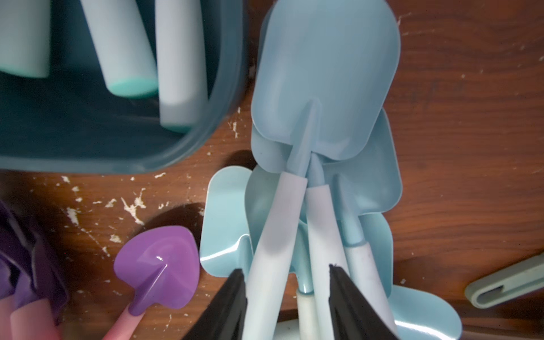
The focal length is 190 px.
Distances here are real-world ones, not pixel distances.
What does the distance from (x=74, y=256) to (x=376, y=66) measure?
0.989 ft

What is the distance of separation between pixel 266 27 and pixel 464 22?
0.438ft

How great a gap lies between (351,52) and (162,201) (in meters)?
0.182

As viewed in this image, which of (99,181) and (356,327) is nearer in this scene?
(356,327)

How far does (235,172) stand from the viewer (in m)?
0.154

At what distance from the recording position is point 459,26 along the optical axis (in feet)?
0.421

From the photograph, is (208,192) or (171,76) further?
(208,192)

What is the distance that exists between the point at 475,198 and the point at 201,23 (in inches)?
9.45

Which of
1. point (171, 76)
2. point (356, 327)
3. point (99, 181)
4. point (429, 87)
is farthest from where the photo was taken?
point (99, 181)

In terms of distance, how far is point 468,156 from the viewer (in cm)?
14.7

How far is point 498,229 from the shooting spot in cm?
15.8

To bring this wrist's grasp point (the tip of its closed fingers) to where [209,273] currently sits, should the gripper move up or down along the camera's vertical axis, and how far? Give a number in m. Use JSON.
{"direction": "down", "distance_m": 0.035}

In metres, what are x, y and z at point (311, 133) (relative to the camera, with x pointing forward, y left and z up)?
(0.126, -0.024, 0.023)

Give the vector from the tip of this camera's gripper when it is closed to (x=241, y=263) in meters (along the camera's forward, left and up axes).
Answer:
(0.069, 0.033, -0.023)

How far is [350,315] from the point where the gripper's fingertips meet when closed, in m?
0.036

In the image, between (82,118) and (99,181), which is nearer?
(82,118)

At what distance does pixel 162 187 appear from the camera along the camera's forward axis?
6.50 inches

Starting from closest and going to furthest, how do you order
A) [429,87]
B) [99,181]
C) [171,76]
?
[171,76], [429,87], [99,181]

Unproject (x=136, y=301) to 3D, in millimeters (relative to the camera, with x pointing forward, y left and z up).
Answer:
(181, 132, -116)

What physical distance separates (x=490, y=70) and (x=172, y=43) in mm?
215

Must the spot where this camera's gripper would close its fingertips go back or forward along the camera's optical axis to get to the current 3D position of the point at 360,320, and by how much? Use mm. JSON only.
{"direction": "back", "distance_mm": 33}

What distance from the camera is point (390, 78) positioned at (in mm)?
121

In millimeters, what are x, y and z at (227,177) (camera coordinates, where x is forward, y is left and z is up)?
(156, 38, -6)

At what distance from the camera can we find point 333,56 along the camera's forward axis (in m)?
0.122

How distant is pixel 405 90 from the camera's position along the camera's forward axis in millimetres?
139

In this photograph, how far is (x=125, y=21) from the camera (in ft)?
0.370

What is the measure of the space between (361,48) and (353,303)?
0.425 feet
